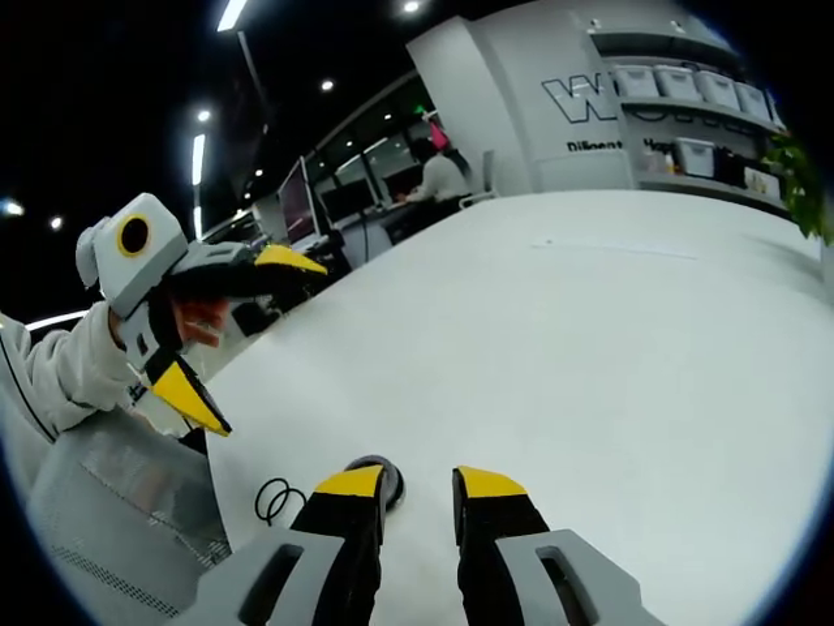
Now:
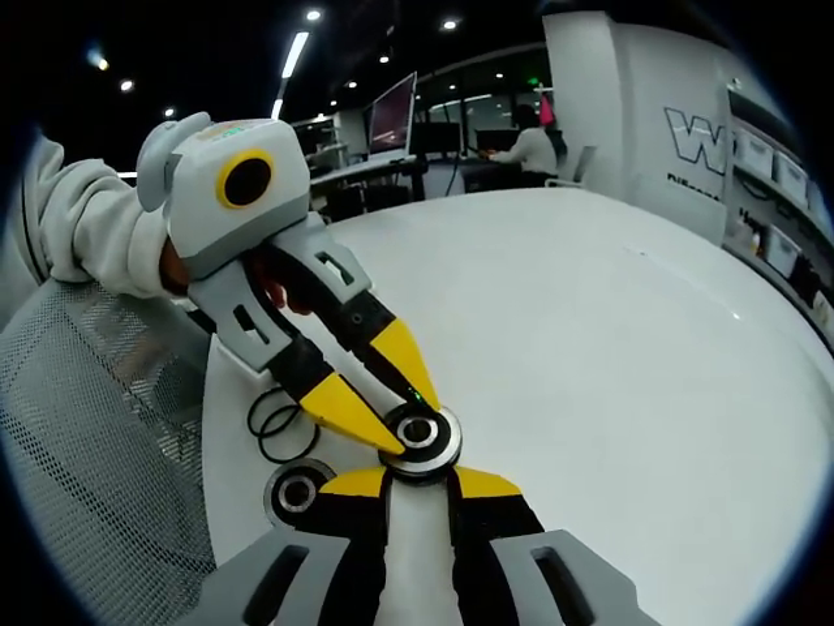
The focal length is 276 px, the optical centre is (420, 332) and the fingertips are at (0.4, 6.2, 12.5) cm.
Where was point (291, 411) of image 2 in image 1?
[285, 493]
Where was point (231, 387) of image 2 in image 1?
[231, 480]
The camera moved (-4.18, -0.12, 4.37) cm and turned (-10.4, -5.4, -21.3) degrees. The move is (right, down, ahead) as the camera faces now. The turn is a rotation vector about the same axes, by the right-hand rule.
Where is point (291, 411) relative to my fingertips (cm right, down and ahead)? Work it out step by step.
Match in image 1: (285, 493)
Lens distortion: too large to triangulate
Depth ≈ 16.3 cm
Right of the camera ≈ -8.5 cm
Down from the camera ≈ 5.2 cm
Offset = (right, down, depth) - fingertips = (-8.5, 5.2, 16.3) - (0.4, 6.2, 12.5) = (-8.9, -1.0, 3.8) cm
Would closing now pinch that exact spot? no
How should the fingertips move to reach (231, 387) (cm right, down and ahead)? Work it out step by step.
Match in image 1: (231, 480)
Lens distortion: too large to triangulate
Depth ≈ 18.2 cm
Right of the camera ≈ -15.3 cm
Down from the camera ≈ 4.5 cm
Offset = (right, down, depth) - fingertips = (-15.3, 4.5, 18.2) - (0.4, 6.2, 12.5) = (-15.7, -1.7, 5.7) cm
Would closing now pinch that exact spot? no
